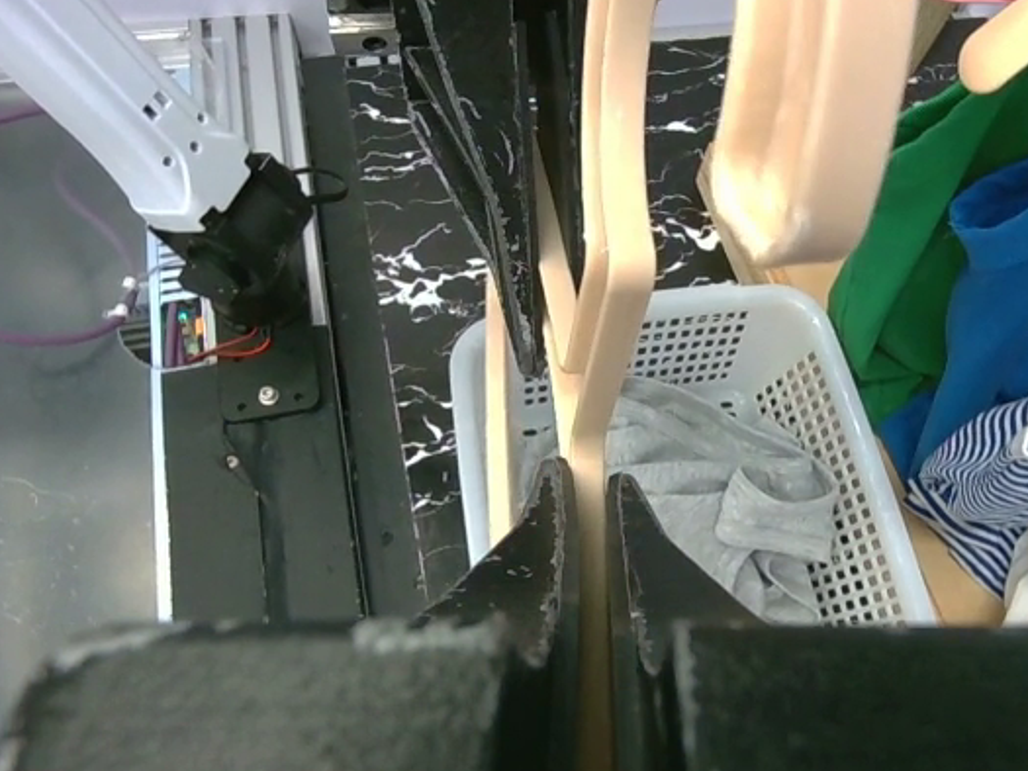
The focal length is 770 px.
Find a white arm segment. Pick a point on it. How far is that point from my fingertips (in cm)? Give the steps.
Where the fingertips would meet: at (597, 486), depth ≈ 14.9 cm
White arm segment: at (44, 26), depth ≈ 35.7 cm
Forward = object depth − fingertip depth = 35.7 − 14.9 = 20.8 cm
Right of the fingertips ≈ -26.3 cm
Down from the fingertips ≈ -18.9 cm
Distance = √(forward² + right² + down²) = √(20.8² + (-26.3)² + (-18.9)²) = 38.5 cm
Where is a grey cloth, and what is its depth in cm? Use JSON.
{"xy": [737, 494], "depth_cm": 48.6}
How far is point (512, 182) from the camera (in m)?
0.149
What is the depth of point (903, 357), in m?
0.566
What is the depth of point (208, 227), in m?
0.451
